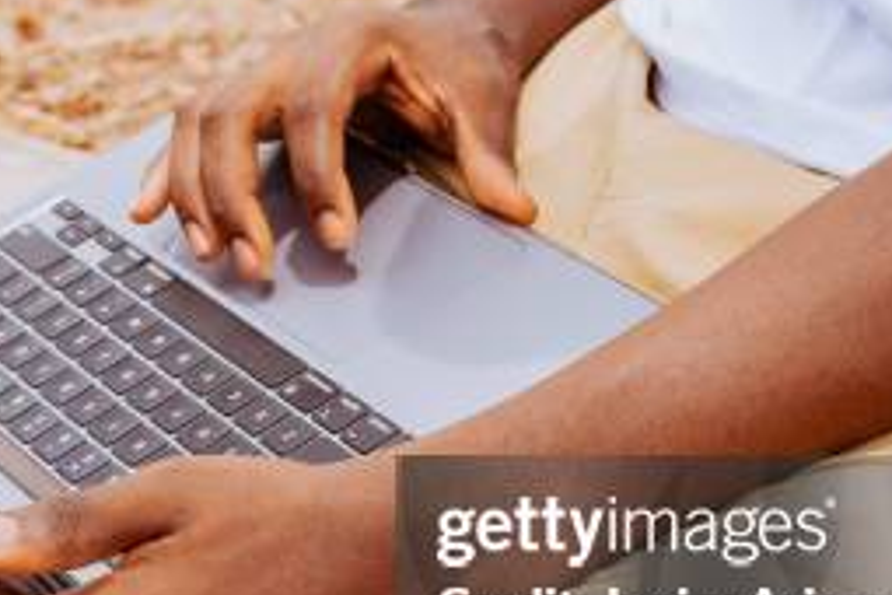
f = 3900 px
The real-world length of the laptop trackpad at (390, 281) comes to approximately 0.5 ft.
